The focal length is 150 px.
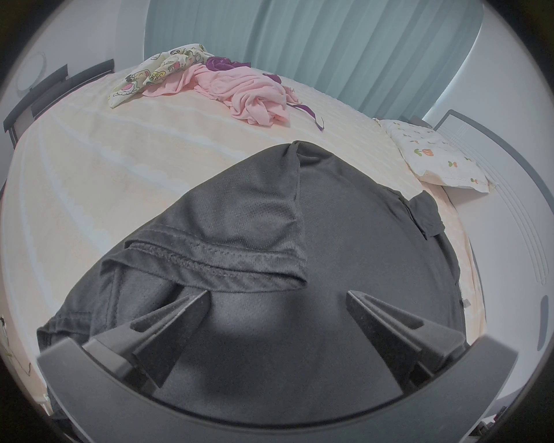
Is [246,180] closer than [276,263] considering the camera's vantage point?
No

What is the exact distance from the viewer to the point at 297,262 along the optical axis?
0.11 metres

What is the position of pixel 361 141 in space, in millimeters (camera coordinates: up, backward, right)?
(225, -354, 239)

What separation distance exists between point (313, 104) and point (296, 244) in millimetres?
545

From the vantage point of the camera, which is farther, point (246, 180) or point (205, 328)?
point (246, 180)

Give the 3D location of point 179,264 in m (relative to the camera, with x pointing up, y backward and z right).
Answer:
(-0.028, -0.086, -0.064)

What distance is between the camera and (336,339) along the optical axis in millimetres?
89

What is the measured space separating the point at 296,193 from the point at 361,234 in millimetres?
86

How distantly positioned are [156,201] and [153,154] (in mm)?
74

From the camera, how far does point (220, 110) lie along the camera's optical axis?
0.23m

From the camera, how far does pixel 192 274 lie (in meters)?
0.09

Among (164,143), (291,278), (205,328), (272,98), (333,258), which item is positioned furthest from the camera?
(272,98)

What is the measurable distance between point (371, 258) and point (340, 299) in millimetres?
63

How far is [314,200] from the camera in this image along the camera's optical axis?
0.510ft

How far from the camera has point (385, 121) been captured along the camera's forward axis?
0.69 meters

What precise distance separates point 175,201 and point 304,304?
0.13 m

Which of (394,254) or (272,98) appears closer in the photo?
(394,254)

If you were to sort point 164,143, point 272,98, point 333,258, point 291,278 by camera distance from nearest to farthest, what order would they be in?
point 291,278, point 333,258, point 164,143, point 272,98

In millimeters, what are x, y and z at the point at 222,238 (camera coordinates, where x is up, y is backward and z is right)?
(-12, -104, -39)

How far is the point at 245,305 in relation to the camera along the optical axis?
0.09 metres

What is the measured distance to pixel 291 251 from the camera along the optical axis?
0.12m

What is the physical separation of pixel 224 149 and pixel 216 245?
0.417 feet

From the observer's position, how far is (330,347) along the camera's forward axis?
0.09 metres
